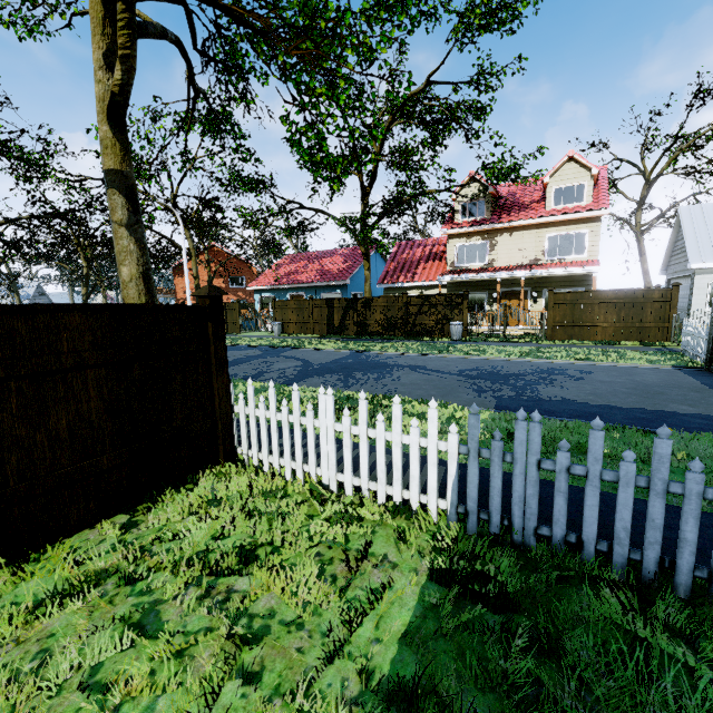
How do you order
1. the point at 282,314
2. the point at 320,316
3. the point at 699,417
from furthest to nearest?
the point at 282,314
the point at 320,316
the point at 699,417

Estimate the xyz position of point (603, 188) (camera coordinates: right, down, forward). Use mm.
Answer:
(13249, -9002, 19141)

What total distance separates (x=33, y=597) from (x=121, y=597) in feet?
2.11

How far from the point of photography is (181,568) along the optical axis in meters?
2.76

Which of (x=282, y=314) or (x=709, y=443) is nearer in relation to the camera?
(x=709, y=443)

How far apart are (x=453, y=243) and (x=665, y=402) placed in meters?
16.9

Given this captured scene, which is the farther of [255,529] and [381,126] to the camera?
[381,126]

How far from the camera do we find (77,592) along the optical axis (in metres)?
2.61

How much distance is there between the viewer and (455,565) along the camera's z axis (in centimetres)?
279

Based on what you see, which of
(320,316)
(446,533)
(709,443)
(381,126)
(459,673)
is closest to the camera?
(459,673)

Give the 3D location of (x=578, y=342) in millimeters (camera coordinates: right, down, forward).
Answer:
(9902, -620, 15883)

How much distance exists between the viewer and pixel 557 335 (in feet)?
54.8

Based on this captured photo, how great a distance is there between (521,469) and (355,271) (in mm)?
26145

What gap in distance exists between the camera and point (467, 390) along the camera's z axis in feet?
29.3

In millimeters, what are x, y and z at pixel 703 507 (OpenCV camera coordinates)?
(3447, 1499, 3541)

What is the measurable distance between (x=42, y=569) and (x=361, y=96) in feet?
50.1

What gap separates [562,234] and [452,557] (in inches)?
833

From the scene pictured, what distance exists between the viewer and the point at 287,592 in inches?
97.6

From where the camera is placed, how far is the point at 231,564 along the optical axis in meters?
2.88

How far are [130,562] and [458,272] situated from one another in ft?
69.0

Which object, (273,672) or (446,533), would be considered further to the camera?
(446,533)

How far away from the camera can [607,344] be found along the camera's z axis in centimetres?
1553

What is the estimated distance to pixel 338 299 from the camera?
22562 mm
